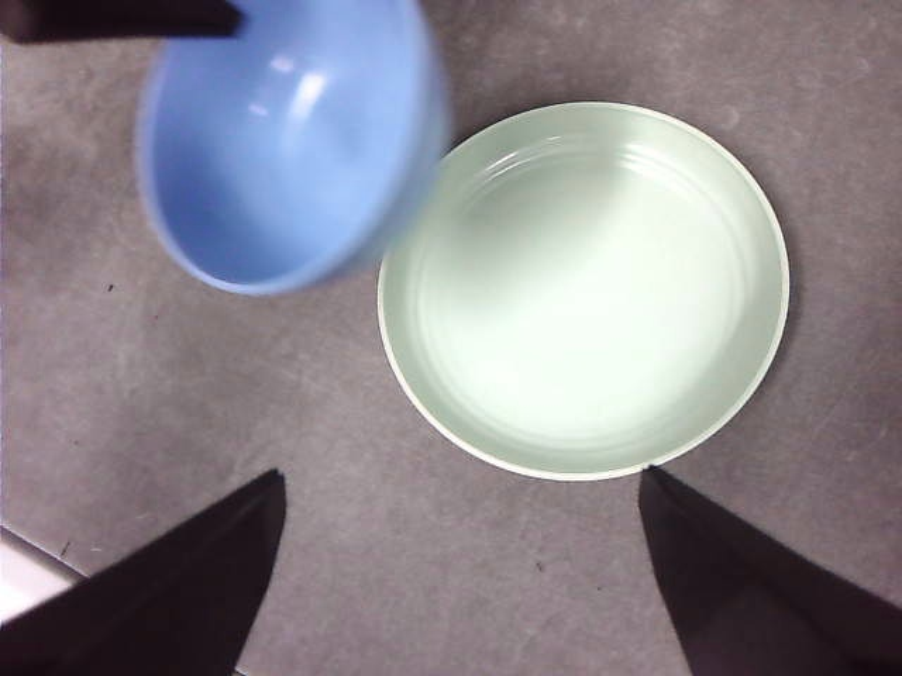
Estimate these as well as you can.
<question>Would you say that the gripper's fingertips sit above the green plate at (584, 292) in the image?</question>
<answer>no</answer>
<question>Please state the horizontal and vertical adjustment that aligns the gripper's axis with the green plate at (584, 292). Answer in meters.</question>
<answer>right 0.06 m / down 0.03 m</answer>
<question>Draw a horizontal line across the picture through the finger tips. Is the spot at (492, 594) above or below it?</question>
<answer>below</answer>
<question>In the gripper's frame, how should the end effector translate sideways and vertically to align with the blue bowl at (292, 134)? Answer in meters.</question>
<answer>left 0.08 m / up 0.05 m</answer>
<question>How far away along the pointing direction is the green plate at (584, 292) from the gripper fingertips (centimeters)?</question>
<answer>22 cm</answer>
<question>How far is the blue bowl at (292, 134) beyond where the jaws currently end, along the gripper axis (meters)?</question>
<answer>0.21 m</answer>
